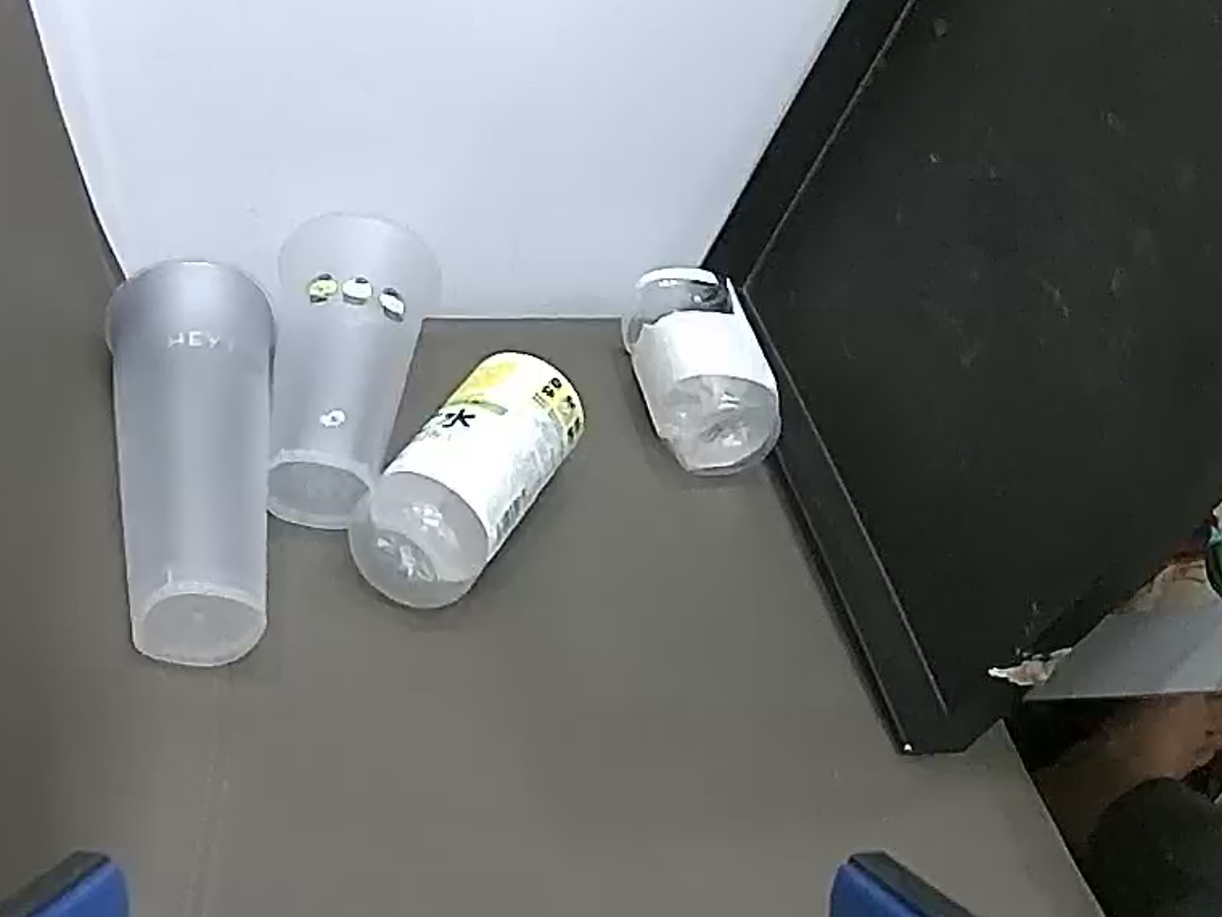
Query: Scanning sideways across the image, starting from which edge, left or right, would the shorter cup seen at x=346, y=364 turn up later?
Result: Right
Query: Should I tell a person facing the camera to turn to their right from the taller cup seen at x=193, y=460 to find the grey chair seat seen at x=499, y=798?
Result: No
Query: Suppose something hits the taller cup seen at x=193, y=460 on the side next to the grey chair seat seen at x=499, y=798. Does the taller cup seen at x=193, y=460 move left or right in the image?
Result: Left
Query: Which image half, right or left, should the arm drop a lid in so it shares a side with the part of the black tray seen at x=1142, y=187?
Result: Right
